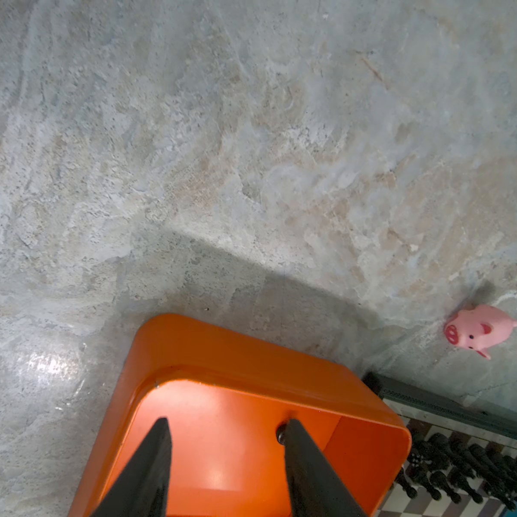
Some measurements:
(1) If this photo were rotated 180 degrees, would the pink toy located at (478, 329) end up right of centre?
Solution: no
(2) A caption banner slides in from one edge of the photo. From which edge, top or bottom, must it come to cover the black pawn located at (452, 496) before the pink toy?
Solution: bottom
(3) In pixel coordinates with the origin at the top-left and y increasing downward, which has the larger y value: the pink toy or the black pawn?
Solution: the black pawn
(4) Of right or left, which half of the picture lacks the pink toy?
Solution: left
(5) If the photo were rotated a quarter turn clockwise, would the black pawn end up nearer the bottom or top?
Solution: bottom
